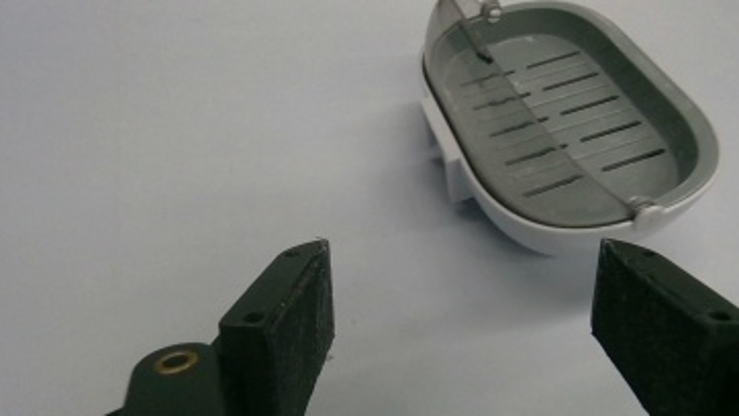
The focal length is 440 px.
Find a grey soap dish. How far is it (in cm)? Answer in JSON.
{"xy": [576, 137], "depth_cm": 17.3}
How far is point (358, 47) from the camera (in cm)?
25.0
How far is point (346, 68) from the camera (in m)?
0.24
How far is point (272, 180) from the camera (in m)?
0.18
